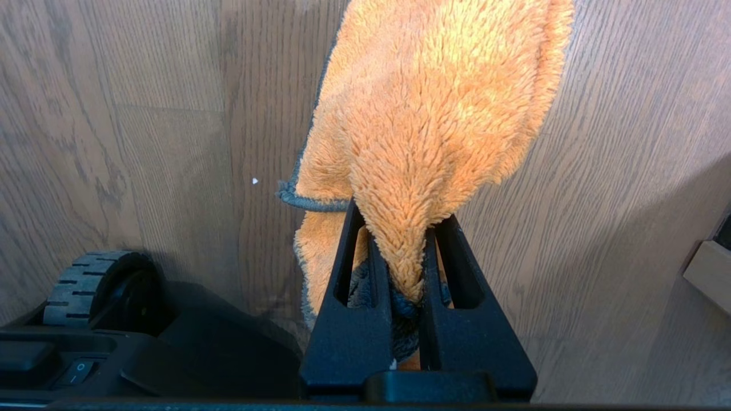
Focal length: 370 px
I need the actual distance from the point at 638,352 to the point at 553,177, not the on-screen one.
13.7 in
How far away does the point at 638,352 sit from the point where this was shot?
22.0 in
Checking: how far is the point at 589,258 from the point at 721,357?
12.2 in
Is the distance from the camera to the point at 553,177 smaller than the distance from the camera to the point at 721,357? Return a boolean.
true
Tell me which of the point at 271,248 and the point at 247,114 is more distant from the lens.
the point at 271,248
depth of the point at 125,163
17.7 in
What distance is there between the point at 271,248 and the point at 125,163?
8.2 in
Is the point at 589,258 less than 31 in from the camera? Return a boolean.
true
